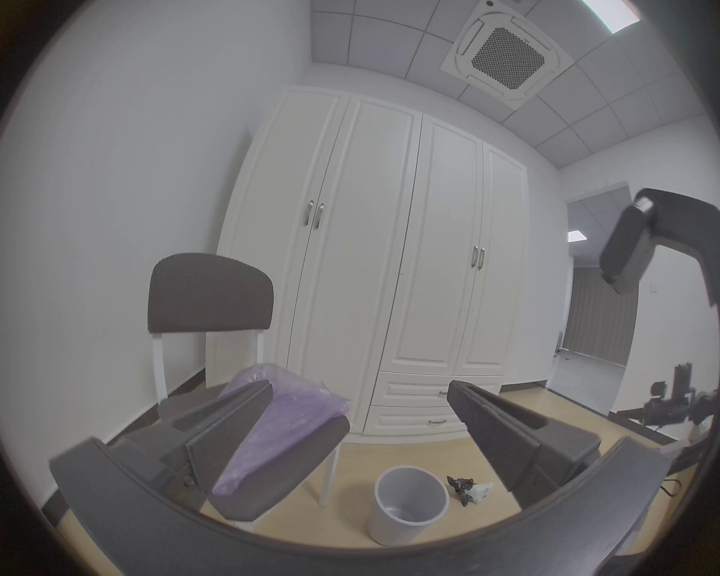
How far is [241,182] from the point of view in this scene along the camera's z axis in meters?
0.712

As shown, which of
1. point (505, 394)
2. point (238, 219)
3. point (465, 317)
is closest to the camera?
point (238, 219)

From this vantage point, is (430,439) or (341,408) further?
(430,439)

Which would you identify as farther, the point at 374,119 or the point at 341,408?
the point at 374,119

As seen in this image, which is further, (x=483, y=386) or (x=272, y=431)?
(x=483, y=386)

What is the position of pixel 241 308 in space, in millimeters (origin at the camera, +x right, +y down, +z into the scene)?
(-350, 59, 520)

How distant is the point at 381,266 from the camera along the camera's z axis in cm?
80.8

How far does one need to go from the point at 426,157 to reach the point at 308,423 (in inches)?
44.76

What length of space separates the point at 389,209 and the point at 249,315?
26.76 inches

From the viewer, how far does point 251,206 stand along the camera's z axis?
28.53 inches

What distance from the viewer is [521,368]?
1616 millimetres

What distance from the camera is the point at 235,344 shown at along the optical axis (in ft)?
2.420

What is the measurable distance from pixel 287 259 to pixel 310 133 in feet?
2.001

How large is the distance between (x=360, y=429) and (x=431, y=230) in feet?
3.313

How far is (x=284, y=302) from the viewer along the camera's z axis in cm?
76.1

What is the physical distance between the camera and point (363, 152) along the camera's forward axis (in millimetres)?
777

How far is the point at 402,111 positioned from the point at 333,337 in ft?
3.888

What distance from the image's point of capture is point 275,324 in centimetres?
75.9

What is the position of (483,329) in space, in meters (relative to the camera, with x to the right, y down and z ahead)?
(0.640, 0.211, 0.893)

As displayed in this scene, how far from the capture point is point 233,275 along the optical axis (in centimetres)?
49.1

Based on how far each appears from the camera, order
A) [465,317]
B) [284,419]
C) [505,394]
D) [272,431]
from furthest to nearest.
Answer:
[505,394] → [465,317] → [284,419] → [272,431]

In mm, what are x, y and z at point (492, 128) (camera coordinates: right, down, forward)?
(1436, -1735, 1461)

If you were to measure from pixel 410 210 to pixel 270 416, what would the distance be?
0.879 metres
